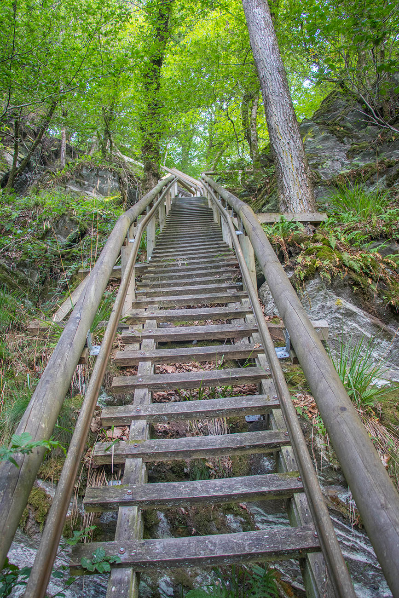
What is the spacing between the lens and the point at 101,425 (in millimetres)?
2414

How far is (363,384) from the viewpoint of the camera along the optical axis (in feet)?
8.42

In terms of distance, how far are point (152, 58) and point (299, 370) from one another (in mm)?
8892

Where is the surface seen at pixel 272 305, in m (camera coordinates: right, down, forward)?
(0.92, 0.08, 3.96)

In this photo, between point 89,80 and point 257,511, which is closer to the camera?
point 257,511

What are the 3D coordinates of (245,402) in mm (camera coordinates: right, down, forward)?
(327, 730, 2225)

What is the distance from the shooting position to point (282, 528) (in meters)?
1.52

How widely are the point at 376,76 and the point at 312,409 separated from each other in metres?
5.95

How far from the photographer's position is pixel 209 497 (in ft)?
5.56

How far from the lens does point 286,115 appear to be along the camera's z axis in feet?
16.4

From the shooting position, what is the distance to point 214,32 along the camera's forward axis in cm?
1103

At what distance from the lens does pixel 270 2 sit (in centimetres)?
777

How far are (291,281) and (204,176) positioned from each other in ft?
18.8

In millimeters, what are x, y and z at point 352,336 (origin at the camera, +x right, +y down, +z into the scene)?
(1565, 383, 3230)

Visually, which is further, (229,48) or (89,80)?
(229,48)

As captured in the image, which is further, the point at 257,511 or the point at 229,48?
the point at 229,48

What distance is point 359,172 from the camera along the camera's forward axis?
5.35 metres

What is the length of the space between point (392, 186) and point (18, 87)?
20.1 ft

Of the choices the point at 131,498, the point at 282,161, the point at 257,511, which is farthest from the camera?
the point at 282,161

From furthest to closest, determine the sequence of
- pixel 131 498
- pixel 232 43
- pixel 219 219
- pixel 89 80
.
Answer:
pixel 232 43 > pixel 219 219 > pixel 89 80 > pixel 131 498

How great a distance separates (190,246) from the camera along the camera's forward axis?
5.69 m

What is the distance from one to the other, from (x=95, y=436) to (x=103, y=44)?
7630 millimetres

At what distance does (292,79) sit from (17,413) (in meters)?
14.5
